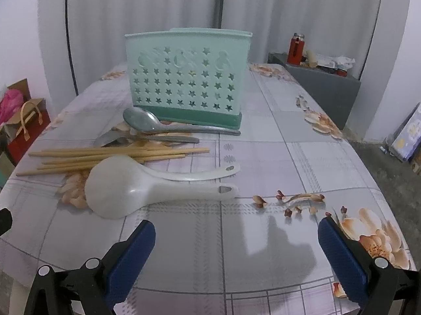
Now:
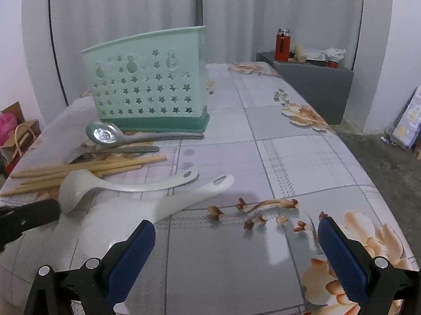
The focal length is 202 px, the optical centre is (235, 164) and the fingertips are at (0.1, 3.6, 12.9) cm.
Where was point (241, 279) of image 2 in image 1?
[285, 256]
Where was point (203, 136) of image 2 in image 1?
[240, 133]
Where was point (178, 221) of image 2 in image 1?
[228, 207]
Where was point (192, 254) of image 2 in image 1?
[244, 235]
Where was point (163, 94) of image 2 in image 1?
[206, 90]
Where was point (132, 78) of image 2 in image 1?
[178, 71]
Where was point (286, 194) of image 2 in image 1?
[315, 190]
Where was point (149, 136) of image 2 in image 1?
[186, 127]
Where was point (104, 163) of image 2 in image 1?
[144, 150]
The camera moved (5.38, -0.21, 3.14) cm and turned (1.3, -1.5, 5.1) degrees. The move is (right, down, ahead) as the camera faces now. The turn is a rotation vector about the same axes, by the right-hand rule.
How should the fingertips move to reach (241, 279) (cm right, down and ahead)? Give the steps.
Match in image 1: (285, 256)
Lens distortion: too large to triangulate
Depth by eye ≈ 13.2 cm
Right of the camera ≈ 0.5 cm
Down from the camera ≈ 8.6 cm
Offset = (right, down, depth) - fingertips = (0.5, 8.6, 13.2) - (0.1, 3.6, 12.9) = (0.4, 5.0, 0.3) cm
Would the fingertips close on that exact spot? no
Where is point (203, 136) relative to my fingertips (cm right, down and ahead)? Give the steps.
Match in image 1: (240, 133)
Lens distortion: small
Corrected for the turn = (240, 133) rotated by (-1.3, 1.5, -5.1) degrees = (243, 137)
Parallax in x = 243 - 203 = 40 px
Pixels from centre = 243 - 235 = 8 px
Depth = (focal length * move right - pixels from centre * move ahead) / parallax = (202 * 5.38 - 8 * 3.14) / 40 = (1086.76 - 25.12) / 40 = 1061.64 / 40 = 26.5 cm
Right of the camera = (x - centre x) * depth / focal length = (203 - 235) * 26.5 / 202 = -4.2 cm
Down from the camera = (y - centre y) * depth / focal length = (136 - 164) * 26.5 / 202 = -3.7 cm
Offset = (right, down, depth) - fingertips = (-4.2, -3.7, 26.5) - (0.1, 3.6, 12.9) = (-4.3, -7.3, 13.6) cm
Would the fingertips close on that exact spot? no
